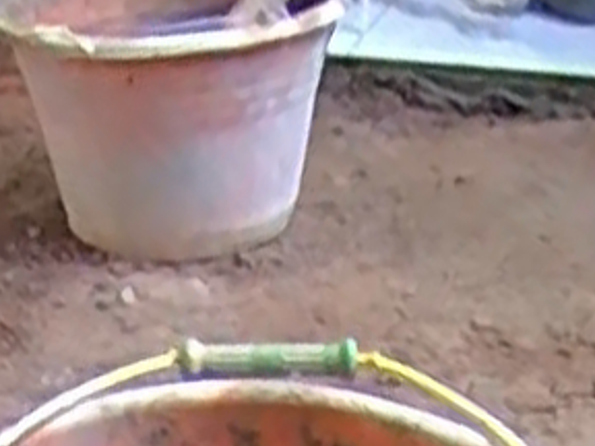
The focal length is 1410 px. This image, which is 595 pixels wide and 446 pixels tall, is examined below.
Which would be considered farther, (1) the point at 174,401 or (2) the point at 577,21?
(2) the point at 577,21

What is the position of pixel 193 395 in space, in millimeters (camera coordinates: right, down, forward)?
(-45, 74, 599)

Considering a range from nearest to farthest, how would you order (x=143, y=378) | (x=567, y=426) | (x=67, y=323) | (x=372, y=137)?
(x=143, y=378), (x=567, y=426), (x=67, y=323), (x=372, y=137)

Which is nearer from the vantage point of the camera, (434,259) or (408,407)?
(408,407)

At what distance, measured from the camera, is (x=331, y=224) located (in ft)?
3.757

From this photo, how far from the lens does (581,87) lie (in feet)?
4.289

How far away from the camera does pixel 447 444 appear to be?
580mm

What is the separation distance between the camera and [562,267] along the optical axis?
1.125 meters

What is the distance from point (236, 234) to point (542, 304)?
0.233m

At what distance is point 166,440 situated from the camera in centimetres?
60.4

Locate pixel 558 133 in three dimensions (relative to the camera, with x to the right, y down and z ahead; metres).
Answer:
(0.244, -0.083, 1.324)

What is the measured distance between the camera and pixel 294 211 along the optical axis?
115.1cm

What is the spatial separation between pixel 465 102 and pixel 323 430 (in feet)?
2.586

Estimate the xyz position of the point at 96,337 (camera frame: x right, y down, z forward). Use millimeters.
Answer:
(-143, 81, 997)

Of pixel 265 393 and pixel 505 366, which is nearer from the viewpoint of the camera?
pixel 265 393

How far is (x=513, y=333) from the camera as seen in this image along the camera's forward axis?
1.007 meters

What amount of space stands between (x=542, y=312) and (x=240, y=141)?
0.836ft

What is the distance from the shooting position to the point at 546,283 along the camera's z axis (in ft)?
3.513

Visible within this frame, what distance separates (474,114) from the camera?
1.352 metres

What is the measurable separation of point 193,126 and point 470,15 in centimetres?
61.4

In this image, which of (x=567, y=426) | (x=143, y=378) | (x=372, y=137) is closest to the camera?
(x=143, y=378)

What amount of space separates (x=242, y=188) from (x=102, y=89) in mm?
129

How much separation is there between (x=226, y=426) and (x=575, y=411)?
1.257 ft
